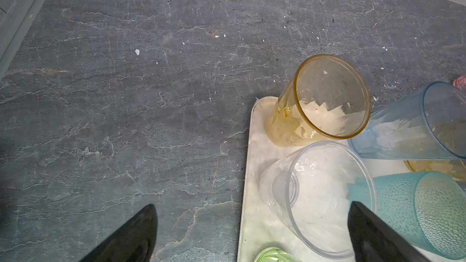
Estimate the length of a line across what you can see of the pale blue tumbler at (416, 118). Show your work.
Physical size ~ 7.9 cm
Edge pixels: (416, 91), (416, 159)
Apparent size = 159 - 91 = 68 px
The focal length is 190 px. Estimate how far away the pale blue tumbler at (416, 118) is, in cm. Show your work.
Depth = focal length * physical size / apparent size = 190 * 7.9 / 68 = 22.1 cm
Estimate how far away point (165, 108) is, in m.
0.29
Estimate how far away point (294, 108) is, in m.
0.18
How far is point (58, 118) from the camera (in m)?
0.26
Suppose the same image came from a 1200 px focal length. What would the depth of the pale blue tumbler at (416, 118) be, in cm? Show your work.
Depth = focal length * physical size / apparent size = 1200 * 7.9 / 68 = 139.4 cm
